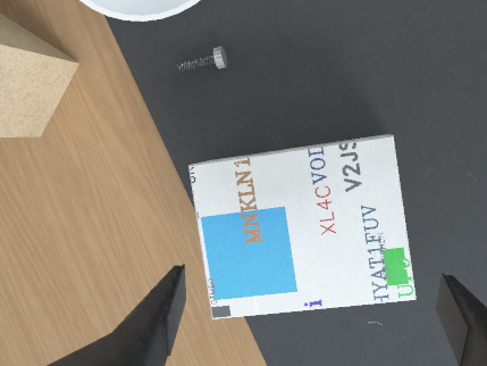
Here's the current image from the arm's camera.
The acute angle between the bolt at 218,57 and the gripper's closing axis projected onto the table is 13 deg.
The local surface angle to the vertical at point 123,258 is 90 deg.
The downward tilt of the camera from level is 76 deg.
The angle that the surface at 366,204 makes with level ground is 0 deg.
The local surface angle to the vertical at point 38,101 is 0 deg.
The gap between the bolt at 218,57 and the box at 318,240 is 5.0 centimeters.
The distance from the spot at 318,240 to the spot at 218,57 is 11.4 centimeters.
